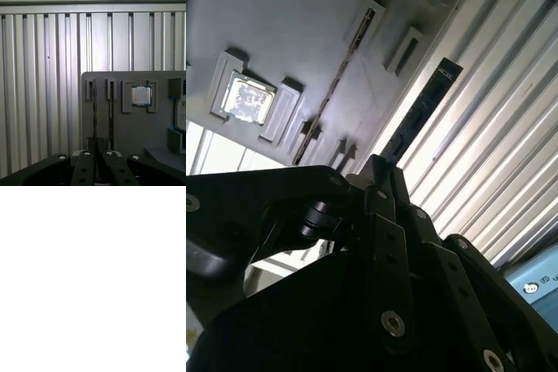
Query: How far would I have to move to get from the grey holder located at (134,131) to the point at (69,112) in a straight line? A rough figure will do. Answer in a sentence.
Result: The actual distance between the grey holder located at (134,131) and the point at (69,112) is close to 13 centimetres.
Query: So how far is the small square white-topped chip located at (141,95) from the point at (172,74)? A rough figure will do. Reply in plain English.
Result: Straight-line distance, the small square white-topped chip located at (141,95) to the point at (172,74): 7 centimetres.
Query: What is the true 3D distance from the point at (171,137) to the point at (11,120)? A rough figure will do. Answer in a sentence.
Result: The distance of the point at (171,137) from the point at (11,120) is about 30 centimetres.
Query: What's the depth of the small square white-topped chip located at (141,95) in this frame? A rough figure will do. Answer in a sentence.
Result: The distance from the camera to the small square white-topped chip located at (141,95) is 28 centimetres.
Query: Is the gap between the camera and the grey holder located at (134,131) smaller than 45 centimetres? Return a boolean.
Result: true
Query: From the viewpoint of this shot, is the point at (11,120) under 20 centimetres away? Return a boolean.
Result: false
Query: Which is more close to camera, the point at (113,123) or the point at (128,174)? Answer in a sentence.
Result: Of the two, the point at (113,123) and the point at (128,174), the one nearest the camera is the point at (128,174).
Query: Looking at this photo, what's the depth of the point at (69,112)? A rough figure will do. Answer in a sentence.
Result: Along the camera's viewing axis, the point at (69,112) is 29 centimetres out.
